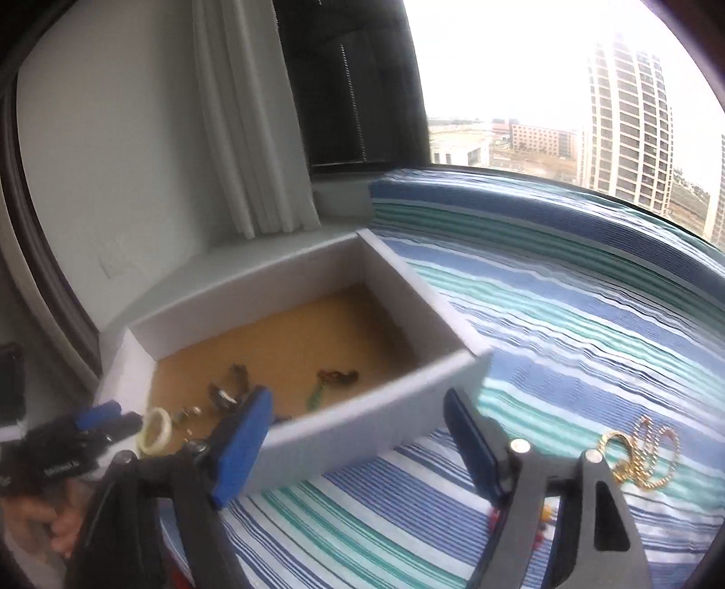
How far from the camera would you say the surface at column 248, row 273 is in inches? Answer in JSON.
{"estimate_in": 16.5}
What's the depth of the surface at column 518, row 117 in this frame in inches? Answer in JSON.
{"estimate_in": 18.4}
Give me the depth of the surface at column 424, row 336. (in inches) Answer in JSON.
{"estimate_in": 12.7}
Is the surface at column 471, row 93 set back farther from the camera than the surface at column 549, row 325? Answer in JSON.
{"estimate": true}
At what distance from the camera does the surface at column 429, row 296 appear in inches? Answer in JSON.
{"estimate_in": 11.6}
Give me the depth of the surface at column 565, row 199. (in inches) Answer in JSON.
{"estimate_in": 17.1}
Compute the norm of the vector from the surface at column 429, row 296 to the surface at column 565, row 199. (in inches) Answer in JSON.
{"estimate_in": 17.5}
